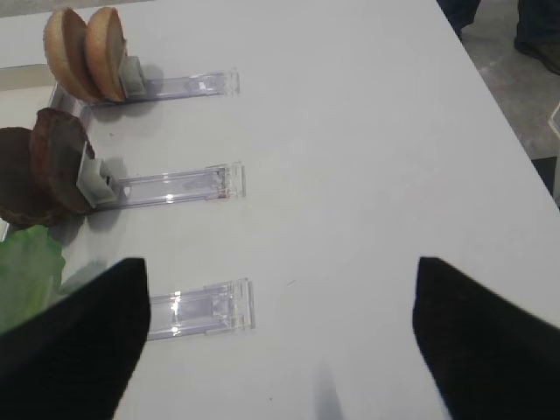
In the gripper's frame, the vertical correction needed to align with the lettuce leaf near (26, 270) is 0.08 m down.
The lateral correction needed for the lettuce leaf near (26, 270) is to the left.
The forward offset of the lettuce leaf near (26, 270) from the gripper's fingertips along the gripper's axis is 0.14 m.
